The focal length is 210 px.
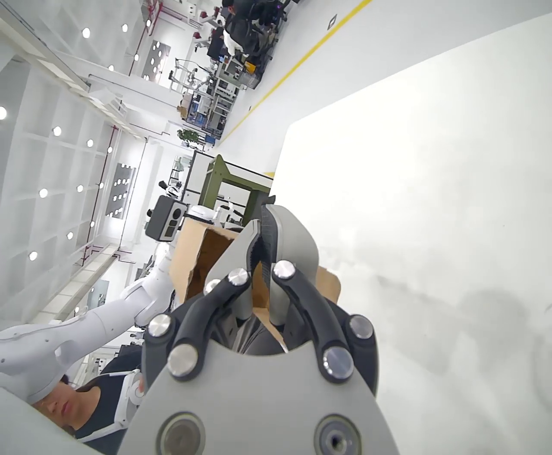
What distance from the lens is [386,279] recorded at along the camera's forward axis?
0.952 feet

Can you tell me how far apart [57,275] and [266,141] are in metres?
5.402

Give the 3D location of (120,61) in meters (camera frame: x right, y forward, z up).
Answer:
(-3.476, 4.412, 3.508)

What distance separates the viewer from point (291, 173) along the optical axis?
615 millimetres

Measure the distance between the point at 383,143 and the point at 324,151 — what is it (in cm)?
16.0

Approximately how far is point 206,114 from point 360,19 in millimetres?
3747

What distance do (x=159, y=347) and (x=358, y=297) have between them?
1.080ft

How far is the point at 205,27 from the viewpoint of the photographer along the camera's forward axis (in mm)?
3284

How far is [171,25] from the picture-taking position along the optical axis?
4673mm

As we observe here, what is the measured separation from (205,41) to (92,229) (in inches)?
201.22

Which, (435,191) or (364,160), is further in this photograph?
(364,160)

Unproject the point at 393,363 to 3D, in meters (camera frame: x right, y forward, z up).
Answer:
(0.160, 0.250, -0.195)

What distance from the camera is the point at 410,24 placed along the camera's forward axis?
1077 millimetres

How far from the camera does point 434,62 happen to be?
11.43 inches

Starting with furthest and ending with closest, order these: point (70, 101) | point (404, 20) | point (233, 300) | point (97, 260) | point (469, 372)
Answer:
point (97, 260) > point (70, 101) > point (404, 20) > point (469, 372) > point (233, 300)

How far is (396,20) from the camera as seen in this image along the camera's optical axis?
46.19 inches

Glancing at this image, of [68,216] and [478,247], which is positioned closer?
[478,247]

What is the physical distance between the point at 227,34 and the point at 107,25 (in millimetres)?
3281

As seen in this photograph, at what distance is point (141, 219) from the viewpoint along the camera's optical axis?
5.404 metres

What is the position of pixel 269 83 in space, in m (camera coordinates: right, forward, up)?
(-0.033, 2.843, 1.840)

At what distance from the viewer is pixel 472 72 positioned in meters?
0.238

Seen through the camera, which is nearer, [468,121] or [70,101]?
[468,121]

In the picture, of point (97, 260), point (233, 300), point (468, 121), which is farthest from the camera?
point (97, 260)
